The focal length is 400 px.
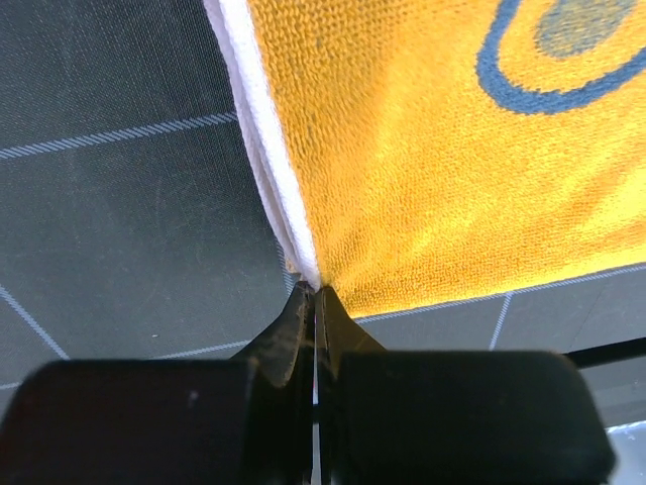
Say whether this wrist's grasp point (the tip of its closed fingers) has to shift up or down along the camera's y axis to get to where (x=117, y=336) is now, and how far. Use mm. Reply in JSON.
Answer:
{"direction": "down", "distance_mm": 22}

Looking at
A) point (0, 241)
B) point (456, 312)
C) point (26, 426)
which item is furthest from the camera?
point (456, 312)

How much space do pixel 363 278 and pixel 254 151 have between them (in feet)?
0.195

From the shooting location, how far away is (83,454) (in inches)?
1.17

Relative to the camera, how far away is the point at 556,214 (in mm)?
137

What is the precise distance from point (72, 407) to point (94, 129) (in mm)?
102

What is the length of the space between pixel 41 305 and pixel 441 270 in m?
0.153

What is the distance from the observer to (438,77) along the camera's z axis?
4.12 inches

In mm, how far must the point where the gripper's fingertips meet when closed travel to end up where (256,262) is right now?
26

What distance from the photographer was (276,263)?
156 millimetres

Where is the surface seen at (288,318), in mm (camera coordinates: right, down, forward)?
(-10, 20, 107)

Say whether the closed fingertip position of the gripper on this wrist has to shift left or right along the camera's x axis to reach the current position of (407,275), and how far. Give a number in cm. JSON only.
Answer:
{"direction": "right", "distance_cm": 3.4}

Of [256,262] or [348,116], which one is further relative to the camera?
[256,262]

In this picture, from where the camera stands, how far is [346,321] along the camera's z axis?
10.5cm

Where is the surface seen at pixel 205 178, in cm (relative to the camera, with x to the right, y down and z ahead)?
(-3.8, -2.1, 12.7)

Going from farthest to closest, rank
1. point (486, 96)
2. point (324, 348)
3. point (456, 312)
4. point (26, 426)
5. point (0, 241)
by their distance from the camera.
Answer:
1. point (456, 312)
2. point (0, 241)
3. point (486, 96)
4. point (324, 348)
5. point (26, 426)

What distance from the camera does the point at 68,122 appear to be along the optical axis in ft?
0.359

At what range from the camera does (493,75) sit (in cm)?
10.6

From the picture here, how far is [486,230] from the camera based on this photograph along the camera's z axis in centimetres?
13.8

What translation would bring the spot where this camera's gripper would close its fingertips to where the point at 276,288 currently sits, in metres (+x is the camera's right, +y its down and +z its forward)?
(-0.017, 0.000, 0.016)

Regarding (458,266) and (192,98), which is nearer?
(192,98)

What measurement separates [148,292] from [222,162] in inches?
2.61

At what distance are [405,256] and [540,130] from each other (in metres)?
0.057

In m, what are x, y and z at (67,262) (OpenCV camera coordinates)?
(-0.092, 0.006, 0.140)

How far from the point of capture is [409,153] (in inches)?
4.59

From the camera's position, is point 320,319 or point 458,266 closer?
point 320,319
